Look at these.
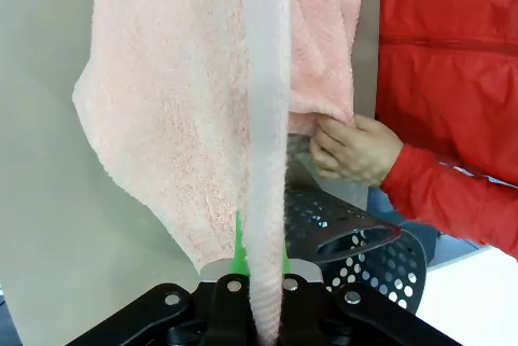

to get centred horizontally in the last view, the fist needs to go left.
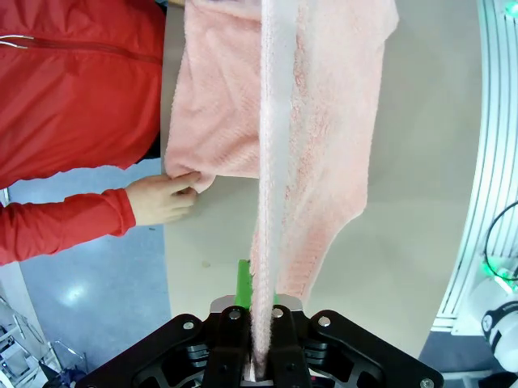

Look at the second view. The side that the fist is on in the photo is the left.
